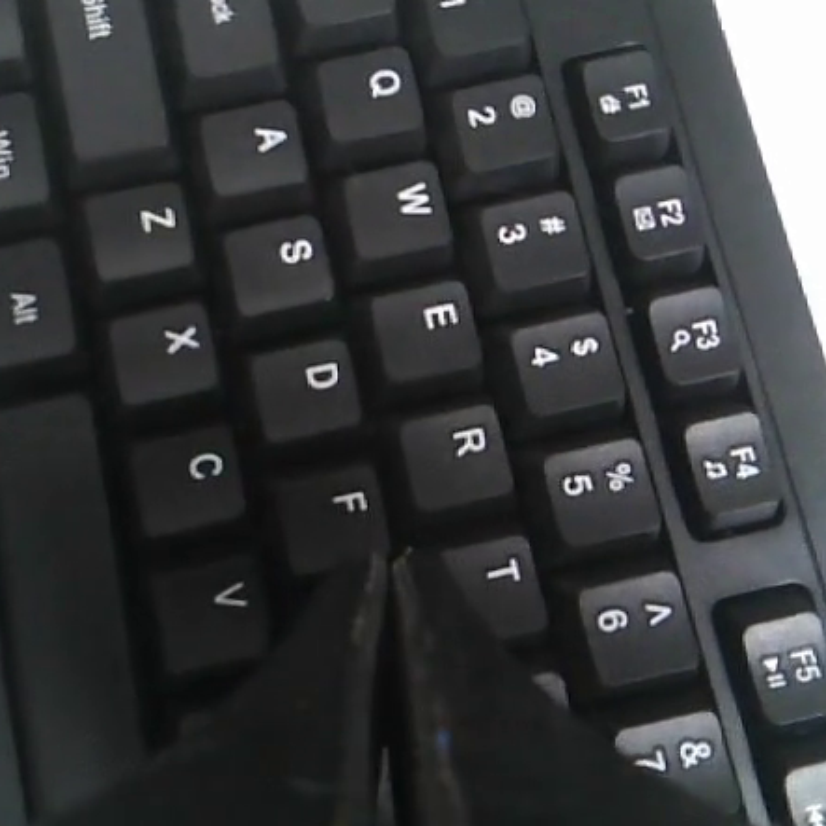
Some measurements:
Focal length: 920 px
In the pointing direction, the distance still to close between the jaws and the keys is 0.036 m.
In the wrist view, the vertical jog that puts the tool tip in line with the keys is 0.049 m up.
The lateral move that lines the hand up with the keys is 0.009 m left.
